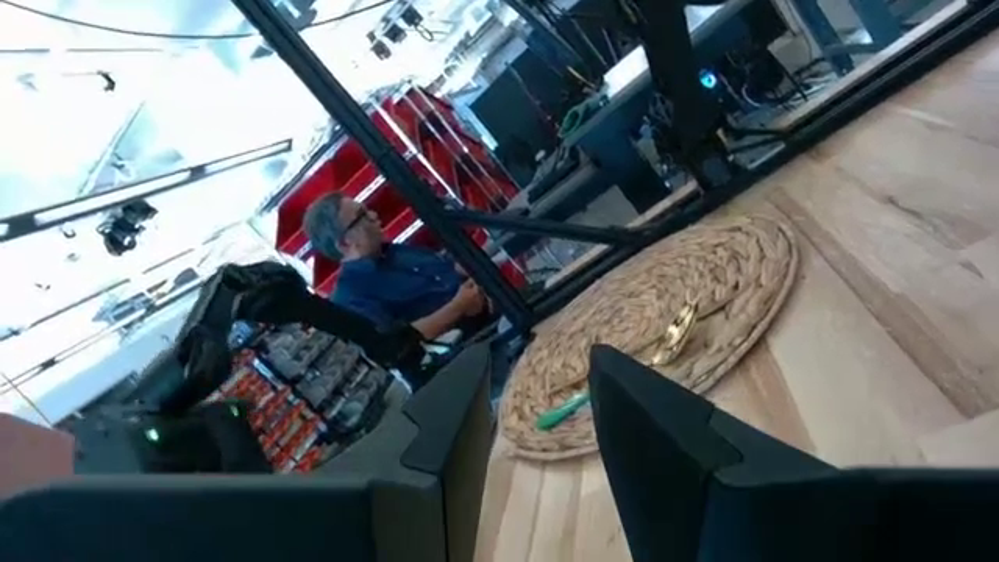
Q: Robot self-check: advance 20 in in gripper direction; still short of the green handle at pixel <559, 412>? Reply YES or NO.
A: NO
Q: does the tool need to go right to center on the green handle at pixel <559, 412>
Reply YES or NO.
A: YES
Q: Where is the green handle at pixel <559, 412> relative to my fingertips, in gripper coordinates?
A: right 2.0 in, then down 9.6 in, then forward 13.0 in
